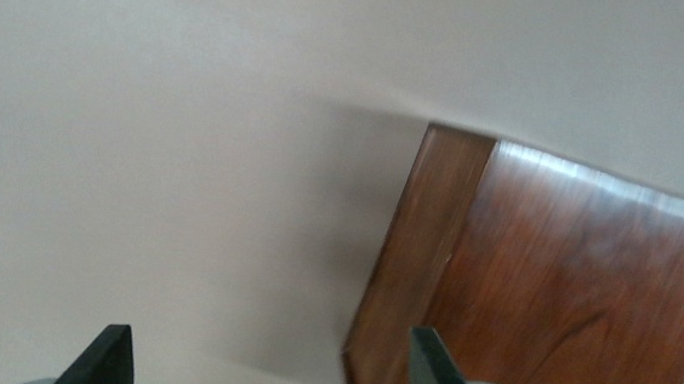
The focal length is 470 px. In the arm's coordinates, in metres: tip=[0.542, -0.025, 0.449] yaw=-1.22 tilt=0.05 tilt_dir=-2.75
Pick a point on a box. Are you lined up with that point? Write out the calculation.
Box: at (539, 288)
Going straight down, the gripper lands at: (291, 173)
Gap right in the image: about 0.224 m
Gap up in the image: about -0.081 m
Image right, in the arm's axes = (cos(yaw), sin(yaw)) = (cos(-1.22), sin(-1.22)) = (0.344, -0.939)
Image up, in the arm's axes = (-sin(yaw), cos(yaw)) = (0.939, 0.344)
Move = gap right * image right + gap up * image up = 0.224 * (0.344, -0.939) + (-0.081) * (0.939, 0.344) = (0.001, -0.238) m
New position = tip + move = (0.542, -0.025) + (0.001, -0.238) = (0.543, -0.263) m
Length of the move = sqrt(0.001^2 + (-0.238)^2) = 0.238 m
Lined up (within 0.02 m)? 0.238 >= 0.02, so no
